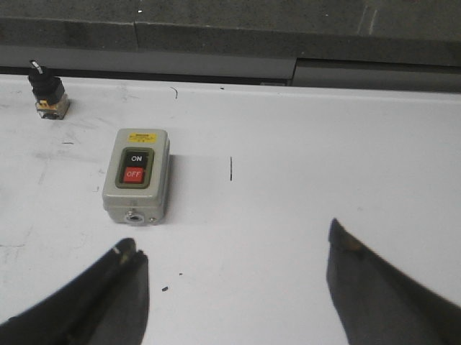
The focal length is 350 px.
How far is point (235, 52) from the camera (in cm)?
48.7
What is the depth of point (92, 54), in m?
0.50
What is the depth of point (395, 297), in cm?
7.5
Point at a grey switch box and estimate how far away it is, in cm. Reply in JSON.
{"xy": [135, 188], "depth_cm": 34.6}
